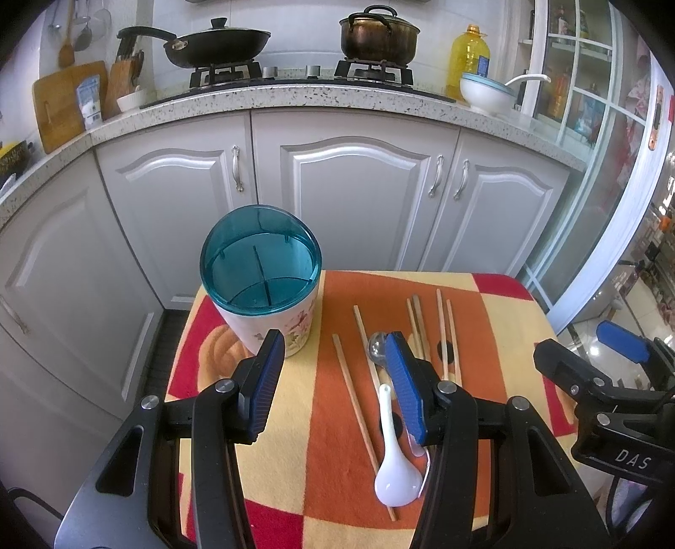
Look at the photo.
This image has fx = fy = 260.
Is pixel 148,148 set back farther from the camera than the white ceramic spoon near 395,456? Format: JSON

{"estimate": true}

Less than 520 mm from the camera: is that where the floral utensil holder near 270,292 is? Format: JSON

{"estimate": true}

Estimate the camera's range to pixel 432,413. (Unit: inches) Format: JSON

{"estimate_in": 2.7}

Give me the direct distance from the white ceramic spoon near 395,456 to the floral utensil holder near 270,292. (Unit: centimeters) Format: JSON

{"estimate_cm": 21.6}

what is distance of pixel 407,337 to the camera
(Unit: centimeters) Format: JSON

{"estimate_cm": 33.0}

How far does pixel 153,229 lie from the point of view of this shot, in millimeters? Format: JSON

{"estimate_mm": 589}

